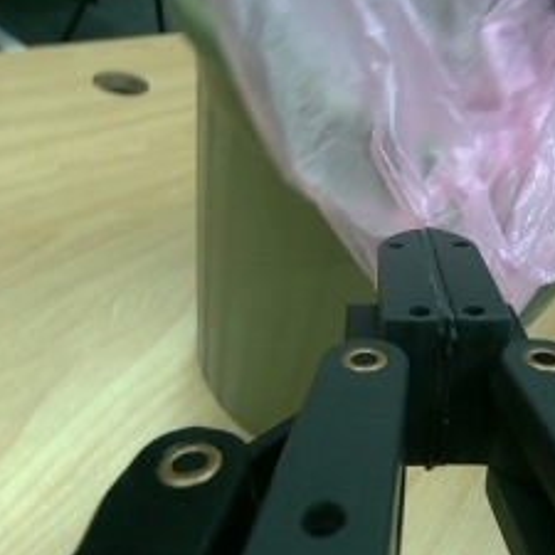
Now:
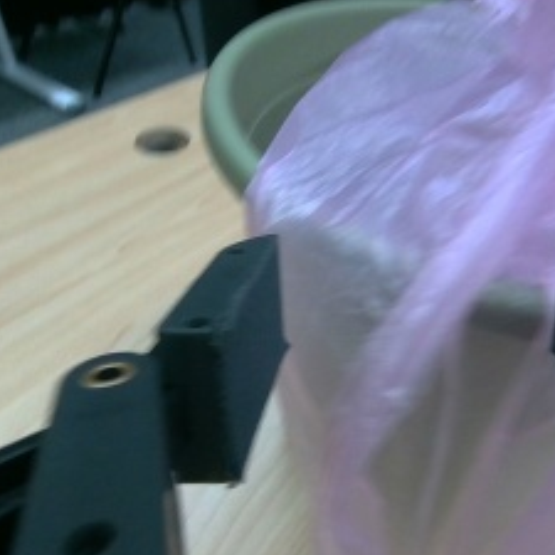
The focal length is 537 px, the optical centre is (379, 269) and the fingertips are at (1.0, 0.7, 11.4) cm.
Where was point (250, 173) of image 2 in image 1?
[216, 32]
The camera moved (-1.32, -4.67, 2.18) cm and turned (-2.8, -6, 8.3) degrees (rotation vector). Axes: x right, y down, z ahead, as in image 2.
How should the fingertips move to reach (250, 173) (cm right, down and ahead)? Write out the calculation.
Match in image 1: (216, 32)
Lens distortion: small
With the camera's turn undone = (216, 32) rotated by (2.8, 6, -8.3) degrees = (239, 30)
Disparity in y = 30 - 173 = -143 px
Pixels from centre = 30 - 269 = -239 px
Depth = (focal length * move down - pixels from centre * move ahead) / disparity = (537 * (-4.67) - (-239) * 2.18) / (-143) = (-2507.79 - (-521.02)) / (-143) = -1986.77 / (-143) = 13.9 cm
Right of the camera = (x - centre x) * depth / focal length = (250 - 379) * 13.9 / 537 = -3.3 cm
Down from the camera = (y - centre y) * depth / focal length = (173 - 269) * 13.9 / 537 = -2.5 cm
From the fingertips = (right, down, depth) - fingertips = (-3.3, -2.5, 13.9) - (1.0, 0.7, 11.4) = (-4.3, -3.2, 2.5) cm
Would the fingertips close on that exact spot? no
